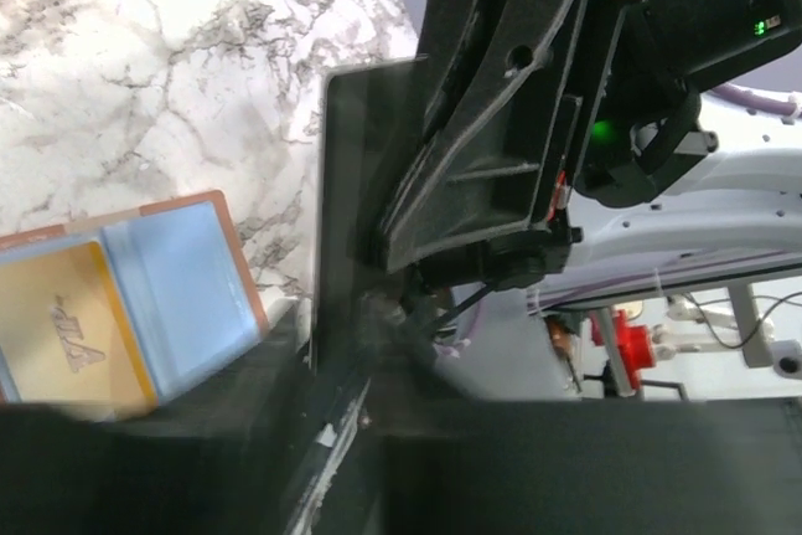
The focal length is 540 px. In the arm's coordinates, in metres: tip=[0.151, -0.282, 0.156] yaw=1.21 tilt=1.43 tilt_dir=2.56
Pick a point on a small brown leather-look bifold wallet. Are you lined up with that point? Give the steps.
Small brown leather-look bifold wallet: pixel (88, 312)
Going straight down, the gripper lands at: (65, 371)
Offset right in the picture ≈ 0.004 m
Offset up in the picture ≈ 0.026 m
Picture right, in the arm's axes = (cos(yaw), sin(yaw)) = (cos(1.21), sin(1.21)) = (0.353, 0.936)
Picture up, in the arm's axes = (-sin(yaw), cos(yaw)) = (-0.936, 0.353)
Move = offset right × picture right + offset up × picture up = 0.004 × (0.353, 0.936) + 0.026 × (-0.936, 0.353) = (-0.023, 0.013) m
Target = tip + move = (0.151, -0.282) + (-0.023, 0.013) = (0.128, -0.269) m
Length of the move = √((-0.023)² + 0.013²) = 0.026 m
Lined up (within 0.02 m)? 0.026 ≥ 0.02, so no
